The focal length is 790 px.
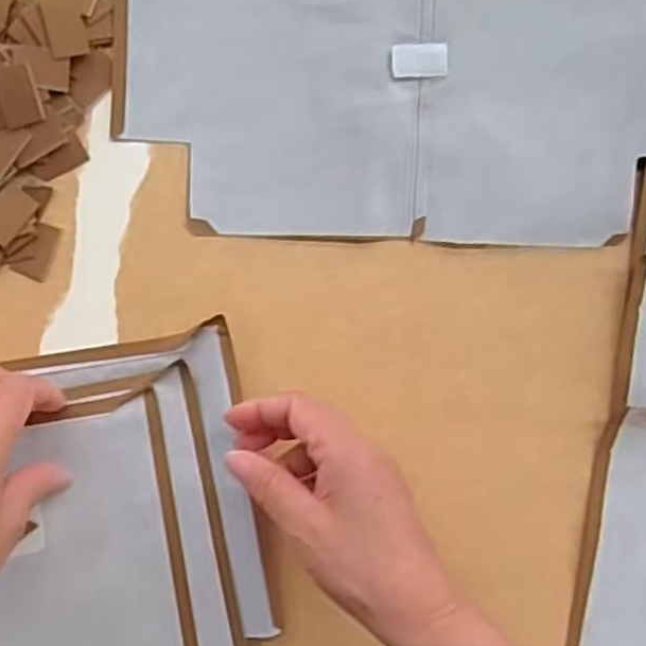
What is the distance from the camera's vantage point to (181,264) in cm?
45.8

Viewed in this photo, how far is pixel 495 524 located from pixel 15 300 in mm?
313

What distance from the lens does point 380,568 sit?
0.364 metres

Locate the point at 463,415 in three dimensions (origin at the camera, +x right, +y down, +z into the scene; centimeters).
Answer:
(8.2, 5.5, 48.5)

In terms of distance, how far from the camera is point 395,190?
1.556ft

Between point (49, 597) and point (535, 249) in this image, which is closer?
point (49, 597)

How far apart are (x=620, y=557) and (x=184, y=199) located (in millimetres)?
338

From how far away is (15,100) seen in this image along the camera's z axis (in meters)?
0.421

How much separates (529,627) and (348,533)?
0.599 ft

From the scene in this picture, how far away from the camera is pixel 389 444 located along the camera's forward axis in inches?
18.96

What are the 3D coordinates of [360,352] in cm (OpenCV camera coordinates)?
(2.1, 1.8, 48.0)

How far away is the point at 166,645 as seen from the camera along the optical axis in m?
0.453

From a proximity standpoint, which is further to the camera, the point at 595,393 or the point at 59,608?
the point at 595,393

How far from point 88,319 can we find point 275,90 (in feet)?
0.563

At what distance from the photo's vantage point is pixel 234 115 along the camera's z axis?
0.458 metres

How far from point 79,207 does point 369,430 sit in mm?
217

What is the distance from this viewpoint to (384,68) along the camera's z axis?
1.538 feet

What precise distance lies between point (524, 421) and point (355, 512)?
0.158 metres

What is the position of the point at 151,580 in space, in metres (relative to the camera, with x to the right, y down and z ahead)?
(-0.100, 0.150, 0.452)

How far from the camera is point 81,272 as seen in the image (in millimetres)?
450
